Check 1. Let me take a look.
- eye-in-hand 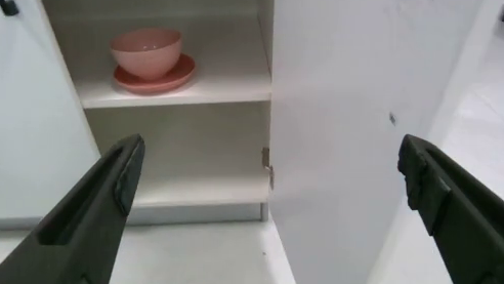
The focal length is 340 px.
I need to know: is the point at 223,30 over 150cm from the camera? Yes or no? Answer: No
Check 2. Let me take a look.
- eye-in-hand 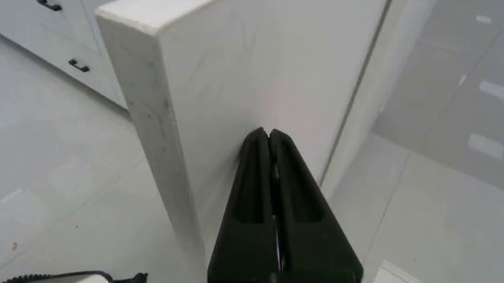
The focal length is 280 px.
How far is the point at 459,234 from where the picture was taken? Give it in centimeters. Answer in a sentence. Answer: The point at 459,234 lies at roughly 77.5cm from the camera.
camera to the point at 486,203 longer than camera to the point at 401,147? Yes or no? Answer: No
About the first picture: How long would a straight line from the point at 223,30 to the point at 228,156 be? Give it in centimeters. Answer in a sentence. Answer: The estimated distance from the point at 228,156 to the point at 223,30 is 31.9cm.
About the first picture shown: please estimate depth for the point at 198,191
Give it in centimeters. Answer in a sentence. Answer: The range from the camera to the point at 198,191 is 81.4cm.
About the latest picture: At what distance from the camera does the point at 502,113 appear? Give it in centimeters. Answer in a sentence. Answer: The point at 502,113 sits 84.2cm from the camera.
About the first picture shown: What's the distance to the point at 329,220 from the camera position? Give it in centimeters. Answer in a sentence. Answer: The point at 329,220 appears at a camera distance of 44.5cm.
